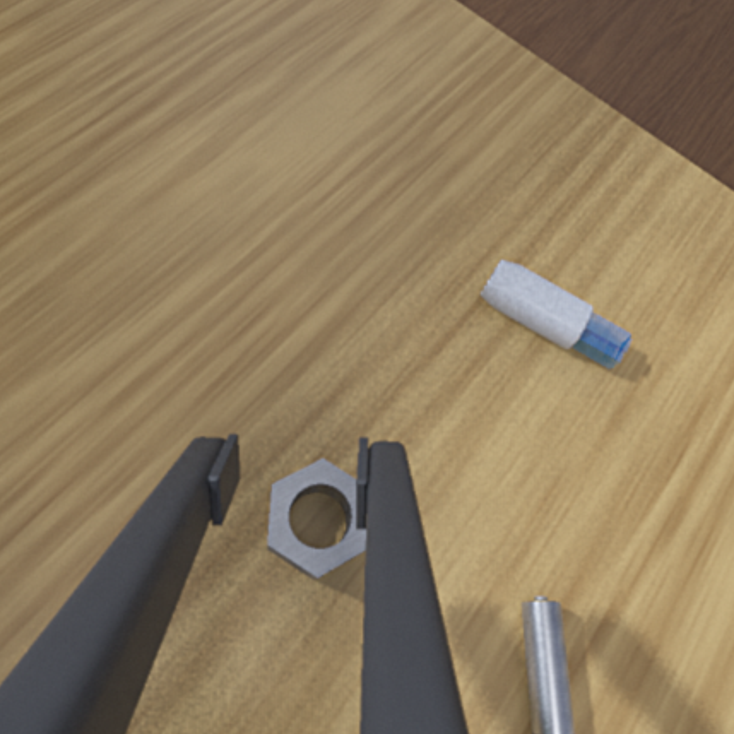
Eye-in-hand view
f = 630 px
### do i go right to grab the plug at 555,313?
yes

### Is the battery at 548,673 located on the left relative to the gripper in this image?
no

### Which one is the hand closer to, the nut at 324,485 or the spot at pixel 332,170?
the nut at 324,485

### In the image, to point at the spot at pixel 45,580, up or down for the end effector?
down

### How far must I translate sideways so my jaws align with the spot at pixel 45,580?
left by 69 mm

